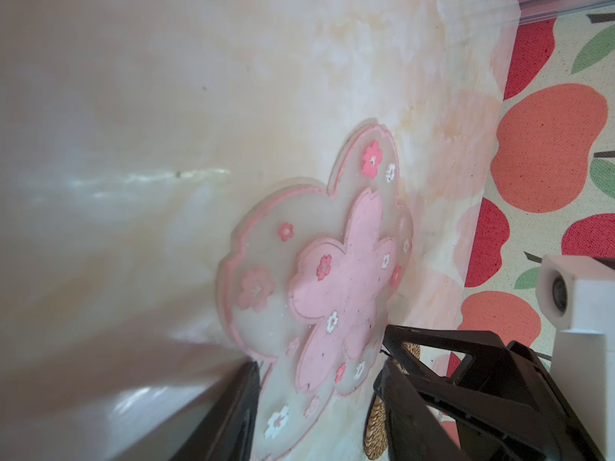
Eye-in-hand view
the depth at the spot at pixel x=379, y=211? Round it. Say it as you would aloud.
Fifteen centimetres
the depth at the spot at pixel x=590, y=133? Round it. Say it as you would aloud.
Thirty-six centimetres
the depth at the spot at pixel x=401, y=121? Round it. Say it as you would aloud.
Fifteen centimetres
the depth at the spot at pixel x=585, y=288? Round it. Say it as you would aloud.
Eleven centimetres
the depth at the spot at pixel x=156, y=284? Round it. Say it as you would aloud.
Seven centimetres
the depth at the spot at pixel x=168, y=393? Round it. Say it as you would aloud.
Eight centimetres
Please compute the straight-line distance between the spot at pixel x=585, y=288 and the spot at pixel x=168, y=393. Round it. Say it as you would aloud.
Seventeen centimetres
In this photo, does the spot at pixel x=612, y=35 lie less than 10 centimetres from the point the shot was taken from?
Nope
